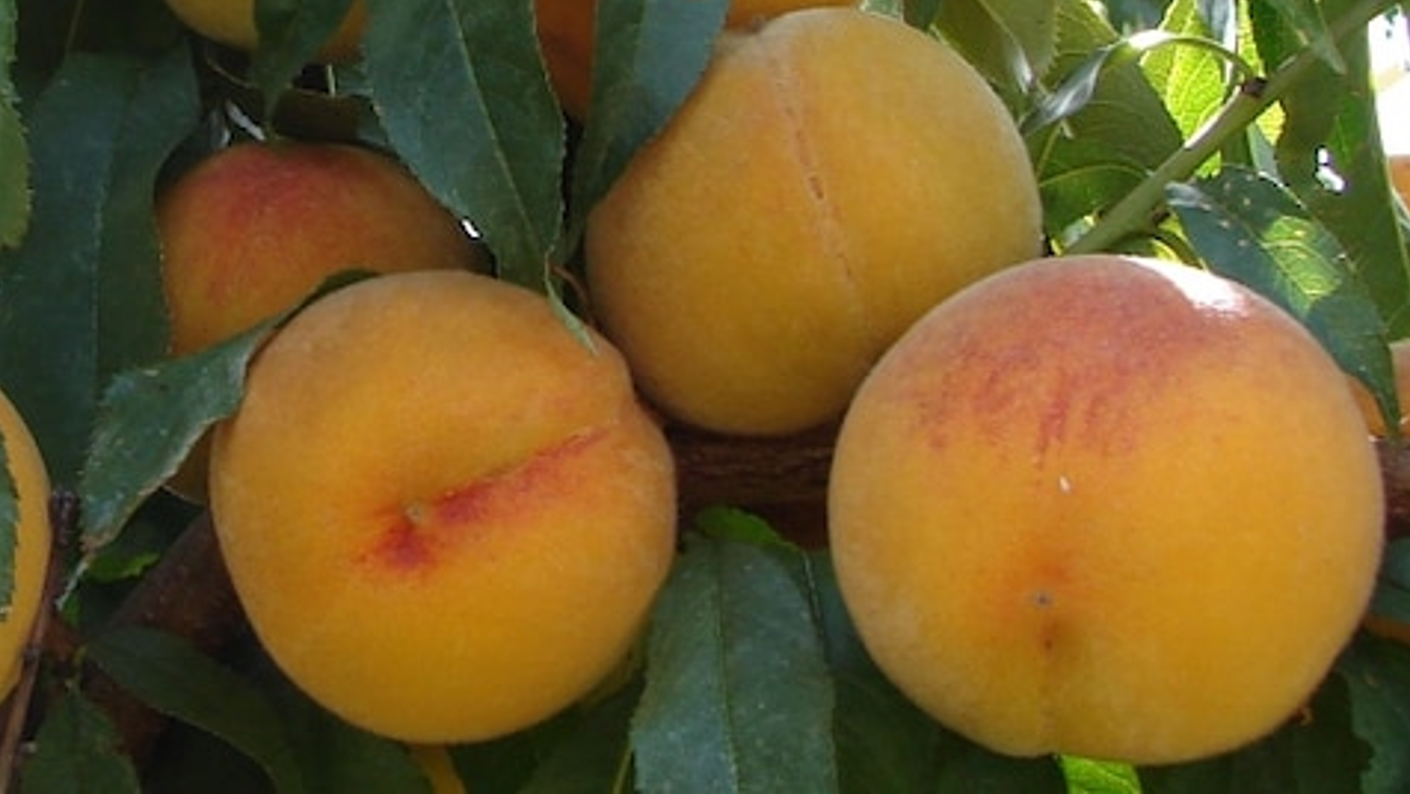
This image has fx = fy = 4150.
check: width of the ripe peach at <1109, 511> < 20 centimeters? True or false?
True
